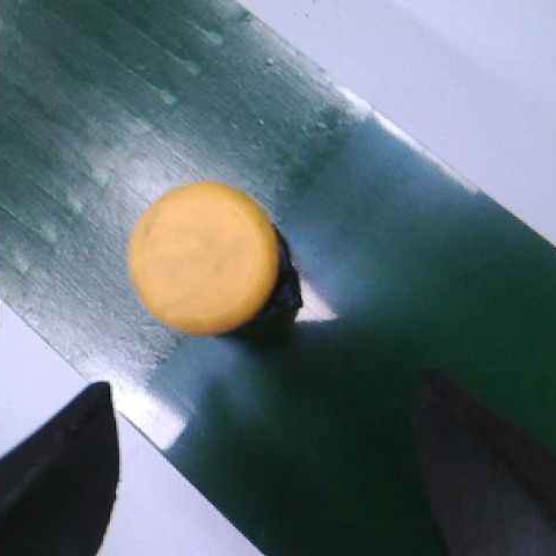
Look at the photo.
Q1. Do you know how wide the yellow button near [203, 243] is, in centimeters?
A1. 4

